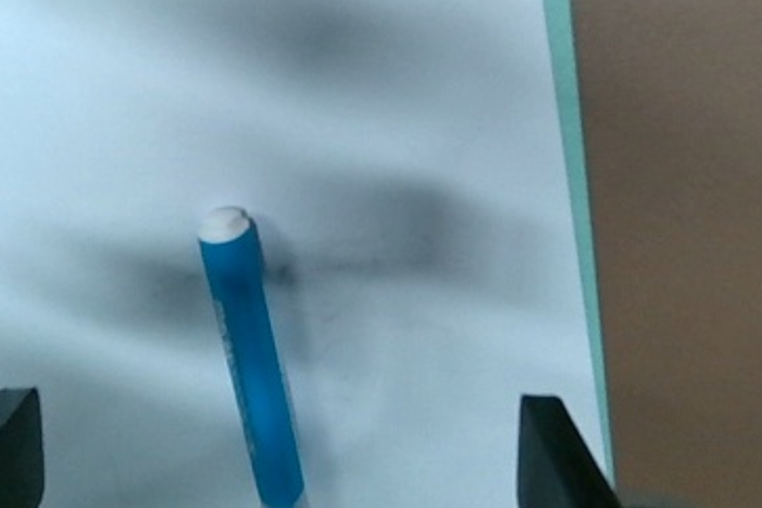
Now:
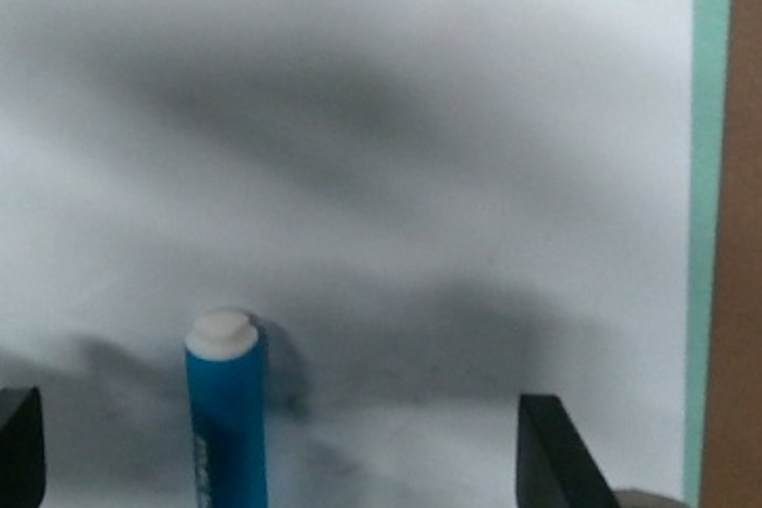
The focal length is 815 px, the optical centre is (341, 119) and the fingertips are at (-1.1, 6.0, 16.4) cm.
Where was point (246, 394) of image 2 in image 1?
[247, 267]
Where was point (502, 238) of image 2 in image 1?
[428, 136]
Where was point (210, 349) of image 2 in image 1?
[216, 235]
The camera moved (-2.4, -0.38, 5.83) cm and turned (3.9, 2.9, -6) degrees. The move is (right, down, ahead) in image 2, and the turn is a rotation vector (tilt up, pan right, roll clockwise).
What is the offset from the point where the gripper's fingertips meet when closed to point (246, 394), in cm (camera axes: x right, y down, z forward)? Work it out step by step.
Same point in image 1: (247, 267)
Lens distortion: small
With the camera's turn undone = (247, 267) rotated by (-3.9, -2.9, 6) degrees = (185, 313)
Parallax in y = 313 - 394 = -81 px
Pixels from centre = 313 - 119 = 194 px
Depth = (focal length × move down - pixels from centre × move ahead) / parallax = (815 × (-0.38) - 194 × 5.83) / (-81) = (-309.7 - 1131.02) / (-81) = -1440.72 / (-81) = 17.8 cm
Right of the camera = (x - centre x) × depth / focal length = (246 - 341) × 17.8 / 815 = -2.1 cm
Down from the camera = (y - centre y) × depth / focal length = (394 - 119) × 17.8 / 815 = 6.0 cm
From the fingertips = (right, down, depth) - fingertips = (-2.1, 6.0, 17.8) - (-1.1, 6.0, 16.4) = (-1.0, 0.0, 1.4) cm
Between the fingers? maybe
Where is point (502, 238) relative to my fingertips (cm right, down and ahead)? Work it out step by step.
Same point in image 1: (428, 136)
Lens distortion: small
With the camera's turn undone = (428, 136) rotated by (-3.9, -2.9, 6) degrees = (382, 198)
Parallax in x = 382 - 502 = -120 px
Pixels from centre = 382 - 341 = 41 px
Depth = (focal length × move right - pixels from centre × move ahead) / parallax = (815 × (-2.4) - 41 × 5.83) / (-120) = (-1956 - 239.03) / (-120) = -2195.03 / (-120) = 18.3 cm
Right of the camera = (x - centre x) × depth / focal length = (502 - 341) × 18.3 / 815 = 3.6 cm
Down from the camera = (y - centre y) × depth / focal length = (238 - 119) × 18.3 / 815 = 2.7 cm
From the fingertips = (right, down, depth) - fingertips = (3.6, 2.7, 18.3) - (-1.1, 6.0, 16.4) = (4.7, -3.3, 1.9) cm
Between the fingers? no
